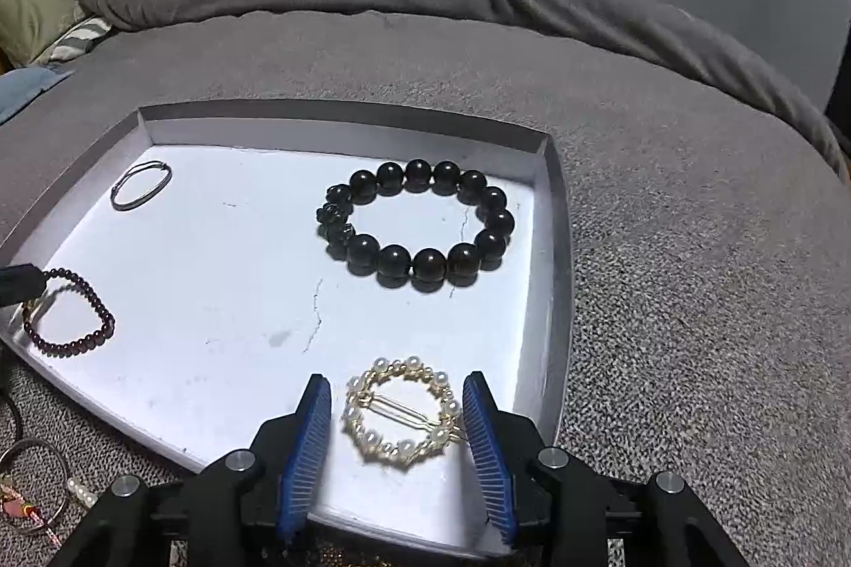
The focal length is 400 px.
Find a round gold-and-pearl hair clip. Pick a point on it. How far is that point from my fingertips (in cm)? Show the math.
Where the fingertips would meet: pixel (398, 398), depth ≈ 12.9 cm
Round gold-and-pearl hair clip: pixel (361, 397), depth ≈ 13.2 cm
Ahead = object depth - fingertip depth = 13.2 - 12.9 = 0.3 cm
Right of the fingertips ≈ -1.2 cm
Down from the fingertips ≈ 0.0 cm
Straight-line distance = √(ahead² + right² + down²) = √(0.3² + (-1.2)² + 0.0²) = 1.2 cm
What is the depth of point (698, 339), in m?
0.14
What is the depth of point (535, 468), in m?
0.07
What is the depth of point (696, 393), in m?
0.12
